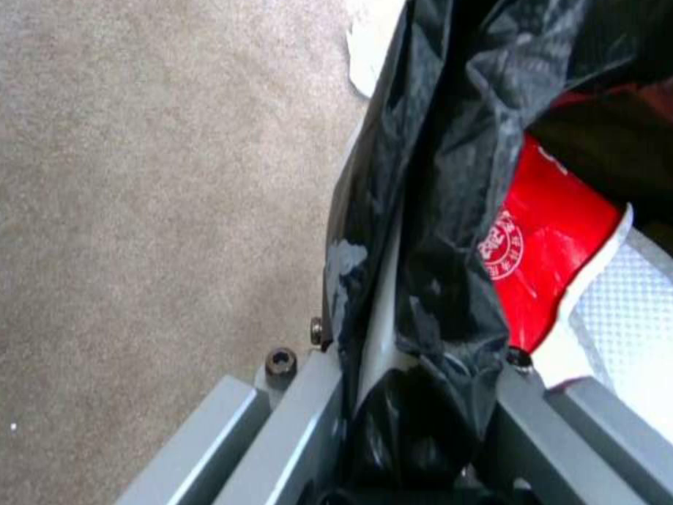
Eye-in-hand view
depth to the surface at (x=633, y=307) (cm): 17.4
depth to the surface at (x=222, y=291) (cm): 39.3
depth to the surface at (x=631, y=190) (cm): 17.8
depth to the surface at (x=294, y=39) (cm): 55.2
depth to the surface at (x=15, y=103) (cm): 32.3
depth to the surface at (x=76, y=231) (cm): 32.6
